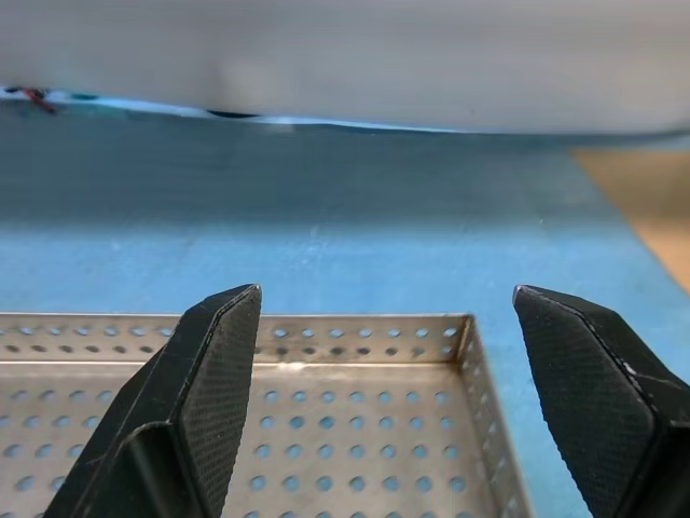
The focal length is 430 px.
Where along the depth axis is the spot at [182, 462], counting from the camera?
Answer:
6.2 cm
Measure the spot at [620, 258] to the spot at [397, 369], straight line.
Answer:
20.7 cm
Need depth of the spot at [359, 386] from the camera.
Answer:
22.3 cm
What's the camera's distance to the spot at [570, 436]?
Answer:
7.9 cm
